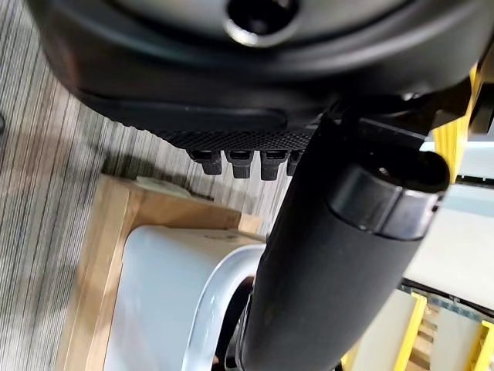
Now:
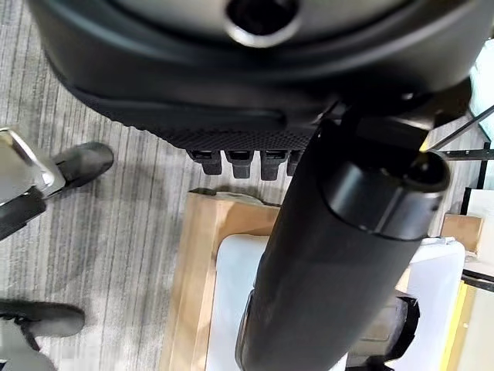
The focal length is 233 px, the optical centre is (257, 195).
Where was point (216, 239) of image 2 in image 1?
[125, 229]
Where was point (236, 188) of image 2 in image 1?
[161, 174]
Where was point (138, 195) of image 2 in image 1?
[35, 170]
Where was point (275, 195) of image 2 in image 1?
[205, 186]
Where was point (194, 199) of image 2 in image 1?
[107, 181]
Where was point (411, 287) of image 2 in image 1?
hidden
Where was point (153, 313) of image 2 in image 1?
[50, 305]
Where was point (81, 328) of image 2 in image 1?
out of view
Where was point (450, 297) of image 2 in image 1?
hidden
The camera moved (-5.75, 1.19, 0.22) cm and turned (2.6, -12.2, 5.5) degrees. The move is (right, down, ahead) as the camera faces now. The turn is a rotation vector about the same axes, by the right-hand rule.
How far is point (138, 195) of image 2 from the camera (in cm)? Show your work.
Same point in image 1: (35, 170)
Lens distortion: small
With the camera's turn undone = (35, 170) rotated by (-2.6, 12.2, -5.5) degrees = (114, 200)
Shift in x = 114 - 138 = -24 px
Pixels from centre = 114 - 257 = -143 px
Depth = (focal length · move right - pixels from centre · move ahead) / shift = (233 · (-5.75) - (-143) · 0.22) / (-24) = (-1339.75 - (-31.46)) / (-24) = -1308.29 / (-24) = 54.5 cm
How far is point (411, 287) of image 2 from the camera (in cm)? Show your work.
Same point in image 1: hidden, so can't triangulate
Estimated depth ≈ 51.5 cm
